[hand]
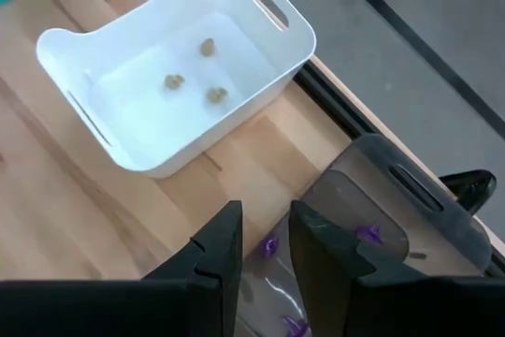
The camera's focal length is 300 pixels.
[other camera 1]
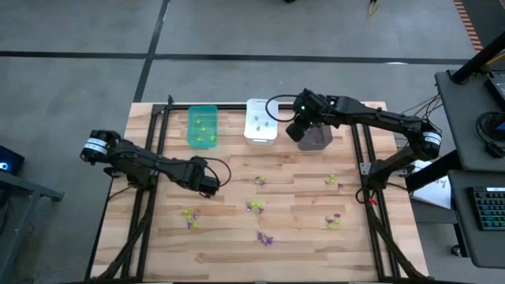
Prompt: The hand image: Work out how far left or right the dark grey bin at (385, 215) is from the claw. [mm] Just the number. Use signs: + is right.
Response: 135

